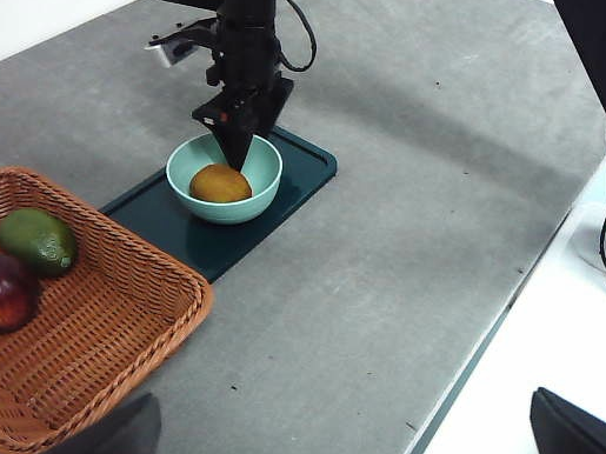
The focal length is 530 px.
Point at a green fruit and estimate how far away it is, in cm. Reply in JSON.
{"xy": [39, 240], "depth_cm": 49.1}
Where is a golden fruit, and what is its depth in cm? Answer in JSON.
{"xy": [219, 184], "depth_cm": 56.1}
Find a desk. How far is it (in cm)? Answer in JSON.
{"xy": [410, 219], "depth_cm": 61.3}
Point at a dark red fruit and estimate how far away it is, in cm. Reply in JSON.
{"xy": [0, 294], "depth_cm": 45.2}
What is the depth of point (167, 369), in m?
0.48
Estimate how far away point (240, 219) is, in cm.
57.1
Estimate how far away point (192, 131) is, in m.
0.69
